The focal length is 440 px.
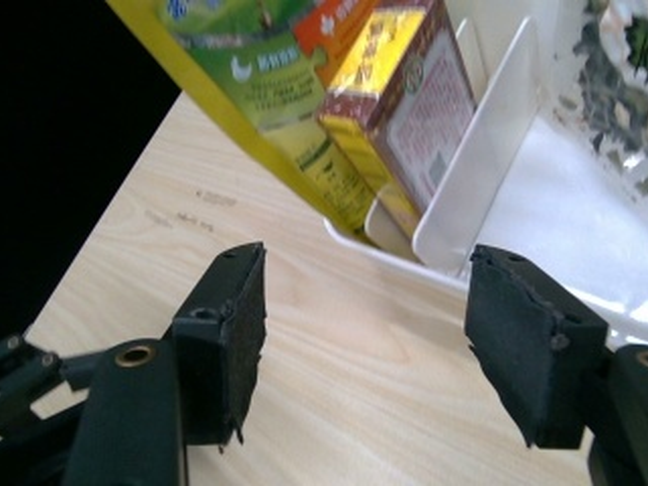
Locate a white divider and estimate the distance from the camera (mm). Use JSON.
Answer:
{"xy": [476, 152], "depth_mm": 207}

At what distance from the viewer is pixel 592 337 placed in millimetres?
69

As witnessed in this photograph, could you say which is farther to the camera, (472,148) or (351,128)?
(472,148)

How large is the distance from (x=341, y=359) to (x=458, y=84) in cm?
15.3

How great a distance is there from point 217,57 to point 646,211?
0.610 ft

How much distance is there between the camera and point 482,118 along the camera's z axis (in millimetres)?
202

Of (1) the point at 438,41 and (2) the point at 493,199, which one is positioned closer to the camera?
(1) the point at 438,41

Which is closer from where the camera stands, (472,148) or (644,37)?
(644,37)

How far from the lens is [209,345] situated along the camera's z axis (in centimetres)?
6.9

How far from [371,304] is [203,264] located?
14.6 centimetres

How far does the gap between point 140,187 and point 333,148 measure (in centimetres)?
31.1

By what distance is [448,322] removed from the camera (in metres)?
0.226

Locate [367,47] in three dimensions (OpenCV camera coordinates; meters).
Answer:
(0.015, -0.069, 0.154)

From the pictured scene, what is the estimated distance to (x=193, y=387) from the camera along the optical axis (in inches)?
2.80

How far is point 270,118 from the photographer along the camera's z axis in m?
0.146

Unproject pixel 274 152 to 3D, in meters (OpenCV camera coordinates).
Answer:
(-0.017, -0.031, 0.151)

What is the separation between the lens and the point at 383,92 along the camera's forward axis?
0.145m

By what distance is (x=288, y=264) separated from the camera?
295 mm
